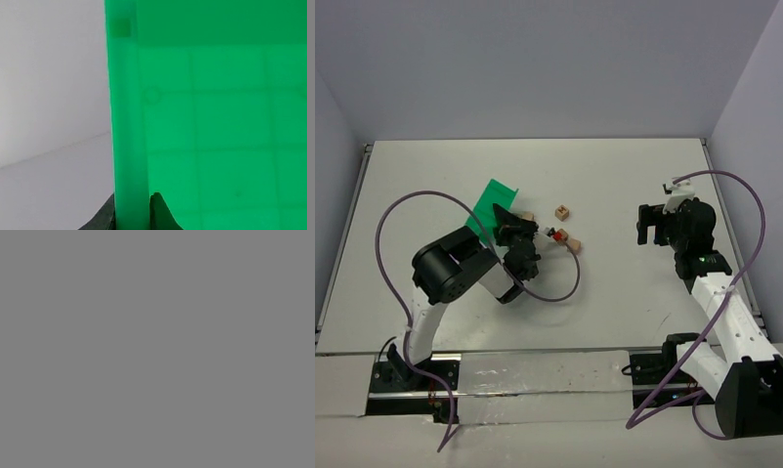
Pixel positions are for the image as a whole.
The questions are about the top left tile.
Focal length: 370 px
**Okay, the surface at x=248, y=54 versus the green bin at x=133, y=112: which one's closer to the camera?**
green bin at x=133, y=112

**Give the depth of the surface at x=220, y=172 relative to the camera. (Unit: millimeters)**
195

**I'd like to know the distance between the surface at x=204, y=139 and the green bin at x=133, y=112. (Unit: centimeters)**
8.7

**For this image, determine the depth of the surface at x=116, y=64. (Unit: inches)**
4.8

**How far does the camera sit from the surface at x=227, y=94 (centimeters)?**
20.4

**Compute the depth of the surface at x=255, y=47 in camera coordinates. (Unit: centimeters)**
21.0

